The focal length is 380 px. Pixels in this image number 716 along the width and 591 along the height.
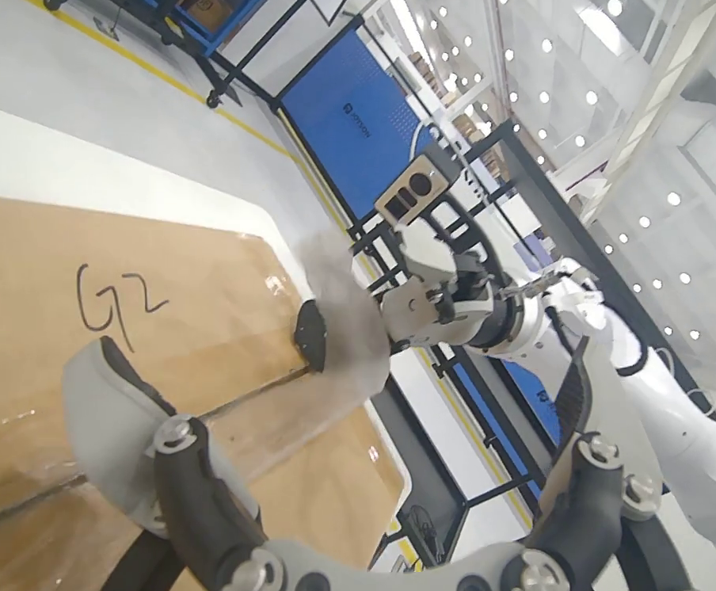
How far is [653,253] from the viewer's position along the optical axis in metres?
5.058

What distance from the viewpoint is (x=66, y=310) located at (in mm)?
158

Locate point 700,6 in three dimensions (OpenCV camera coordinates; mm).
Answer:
(3150, -2711, 3138)

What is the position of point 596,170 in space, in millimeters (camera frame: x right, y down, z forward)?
(3315, -1754, 5041)

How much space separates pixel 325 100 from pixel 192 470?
4029 mm

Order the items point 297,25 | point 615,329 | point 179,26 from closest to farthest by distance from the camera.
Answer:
point 615,329, point 179,26, point 297,25

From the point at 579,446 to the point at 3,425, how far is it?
0.541 ft

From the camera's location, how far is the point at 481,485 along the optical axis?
2453 mm

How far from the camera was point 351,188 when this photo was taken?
3.517 meters

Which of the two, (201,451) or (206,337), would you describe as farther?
(206,337)

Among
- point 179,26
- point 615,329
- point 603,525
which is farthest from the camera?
point 179,26

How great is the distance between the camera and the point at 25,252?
0.159m

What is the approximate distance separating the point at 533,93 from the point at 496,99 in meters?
0.523

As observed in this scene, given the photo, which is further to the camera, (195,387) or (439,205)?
(439,205)

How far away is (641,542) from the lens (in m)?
0.064

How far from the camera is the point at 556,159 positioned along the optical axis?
519.5 centimetres

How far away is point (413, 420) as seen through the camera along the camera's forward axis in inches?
49.16

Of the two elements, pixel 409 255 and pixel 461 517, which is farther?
pixel 461 517

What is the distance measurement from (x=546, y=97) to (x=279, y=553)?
6.372m

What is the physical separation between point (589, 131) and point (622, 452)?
20.364 feet

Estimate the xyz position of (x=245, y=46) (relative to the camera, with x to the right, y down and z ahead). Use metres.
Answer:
(-0.899, -2.003, 3.217)

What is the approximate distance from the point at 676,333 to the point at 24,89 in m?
6.999

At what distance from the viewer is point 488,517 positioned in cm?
221.2
